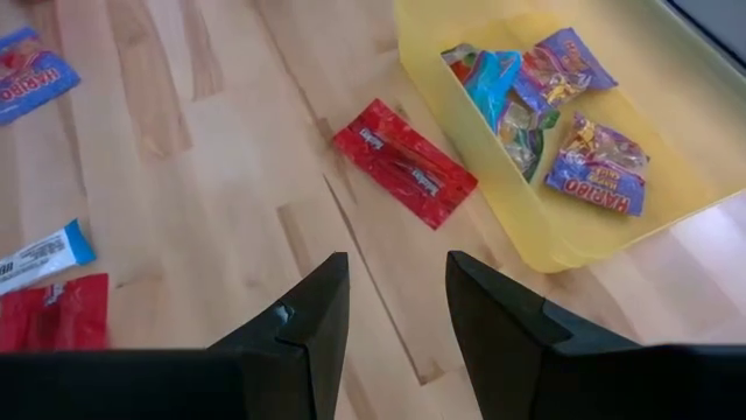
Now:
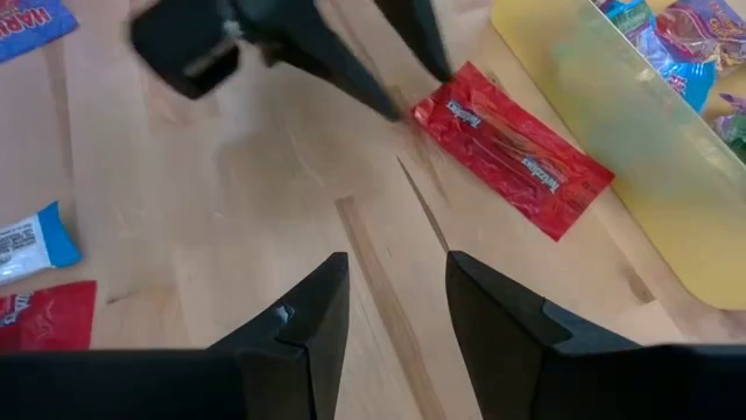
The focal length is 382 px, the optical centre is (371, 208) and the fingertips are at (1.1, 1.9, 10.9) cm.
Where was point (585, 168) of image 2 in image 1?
[460, 176]
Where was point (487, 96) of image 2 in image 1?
[391, 124]
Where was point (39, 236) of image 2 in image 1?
[66, 243]
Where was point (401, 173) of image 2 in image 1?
[325, 185]
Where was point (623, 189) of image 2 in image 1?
[486, 190]
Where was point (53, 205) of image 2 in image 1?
[74, 221]
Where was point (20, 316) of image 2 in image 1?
[58, 298]
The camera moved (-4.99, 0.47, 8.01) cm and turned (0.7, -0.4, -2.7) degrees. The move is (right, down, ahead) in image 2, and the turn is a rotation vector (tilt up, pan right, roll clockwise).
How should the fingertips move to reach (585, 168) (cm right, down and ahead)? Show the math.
In image 1: (460, 176)
Lens distortion: small
Without the rotation = (460, 176) rotated by (-0.7, 0.4, 2.7) degrees = (464, 185)
Disparity in x = 464 − 585 = -121 px
Pixels from centre = 464 − 371 = 93 px
Depth = (focal length × move right − pixels from centre × move ahead) ÷ disparity = (382 × (-4.99) − 93 × 8.01) ÷ (-121) = (-1906.18 − 744.93) ÷ (-121) = -2651.11 ÷ (-121) = 21.9 cm
Right of the camera ≈ 12.4 cm
Down from the camera ≈ -2.3 cm
Offset = (right, down, depth) − fingertips = (12.4, -2.3, 21.9) − (1.1, 1.9, 10.9) = (11.3, -4.2, 11.0) cm
If I closed now, would that point be between the fingertips? no
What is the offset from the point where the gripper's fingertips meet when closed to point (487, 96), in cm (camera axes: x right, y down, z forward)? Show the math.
In image 1: (391, 124)
Lens distortion: small
Without the rotation = (391, 124) rotated by (-0.7, 0.4, 2.7) degrees = (397, 130)
Disparity in x = 397 − 487 = -90 px
Pixels from centre = 397 − 371 = 26 px
Depth = (focal length × move right − pixels from centre × move ahead) ÷ disparity = (382 × (-4.99) − 26 × 8.01) ÷ (-90) = (-1906.18 − 208.26) ÷ (-90) = -2114.44 ÷ (-90) = 23.5 cm
Right of the camera = (x − centre x) × depth ÷ focal length = (487 − 371) × 23.5 ÷ 382 = 7.1 cm
Down from the camera = (y − centre y) × depth ÷ focal length = (96 − 208) × 23.5 ÷ 382 = -6.9 cm
Offset = (right, down, depth) − fingertips = (7.1, -6.9, 23.5) − (1.1, 1.9, 10.9) = (6.0, -8.8, 12.6) cm
If I closed now, would that point be between the fingertips? no
